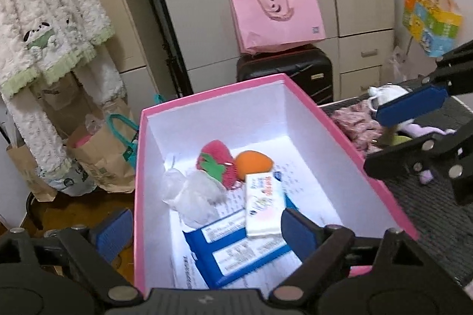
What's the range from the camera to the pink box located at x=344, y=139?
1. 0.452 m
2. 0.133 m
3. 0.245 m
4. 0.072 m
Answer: 3.
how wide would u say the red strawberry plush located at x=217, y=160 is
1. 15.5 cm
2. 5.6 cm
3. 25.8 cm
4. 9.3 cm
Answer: 2.
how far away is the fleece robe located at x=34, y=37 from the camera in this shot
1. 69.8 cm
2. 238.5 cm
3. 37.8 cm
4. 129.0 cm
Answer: 1.
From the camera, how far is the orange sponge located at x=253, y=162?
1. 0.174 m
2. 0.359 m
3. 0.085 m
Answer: 2.
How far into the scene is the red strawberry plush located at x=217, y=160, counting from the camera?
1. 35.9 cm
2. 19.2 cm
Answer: 1.
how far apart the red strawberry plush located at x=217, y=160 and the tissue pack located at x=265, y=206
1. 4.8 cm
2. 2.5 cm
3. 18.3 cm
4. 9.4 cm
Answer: 4.
